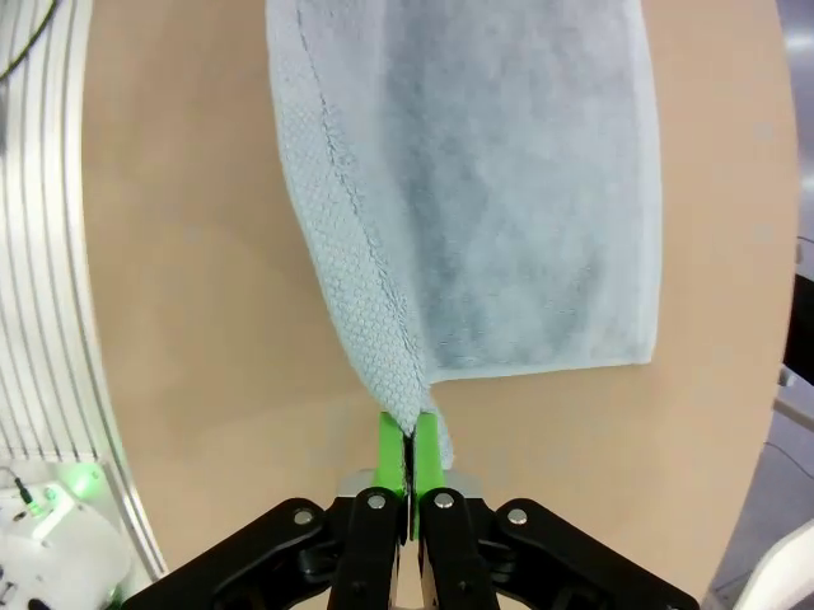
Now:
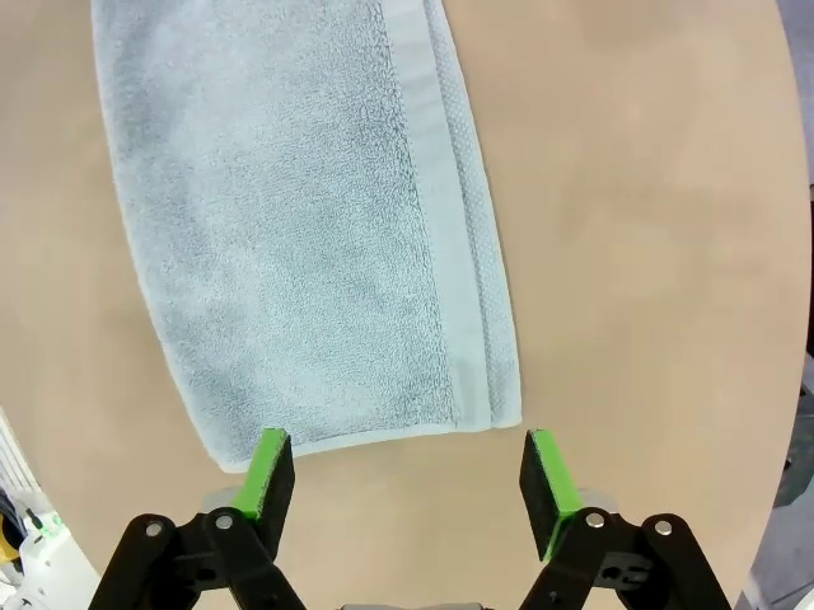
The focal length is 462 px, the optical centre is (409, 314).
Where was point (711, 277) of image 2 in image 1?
[750, 281]
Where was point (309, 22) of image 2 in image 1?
[586, 64]
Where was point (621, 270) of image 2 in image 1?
[713, 268]
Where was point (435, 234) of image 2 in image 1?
[635, 225]
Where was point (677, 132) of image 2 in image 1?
[746, 194]
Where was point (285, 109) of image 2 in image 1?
[565, 116]
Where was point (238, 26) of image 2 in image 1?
[539, 43]
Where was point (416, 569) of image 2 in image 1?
[552, 493]
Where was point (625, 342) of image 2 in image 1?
[708, 313]
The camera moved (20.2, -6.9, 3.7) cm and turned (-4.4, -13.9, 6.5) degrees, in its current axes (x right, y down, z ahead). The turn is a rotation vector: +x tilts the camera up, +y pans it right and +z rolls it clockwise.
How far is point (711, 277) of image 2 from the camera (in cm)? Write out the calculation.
Same point in image 1: (750, 281)
Lens distortion: too large to triangulate
Depth by eye ~ 20.1 cm
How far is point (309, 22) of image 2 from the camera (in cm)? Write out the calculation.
Same point in image 1: (586, 64)
Lens distortion: too large to triangulate
Depth by eye ~ 17.9 cm
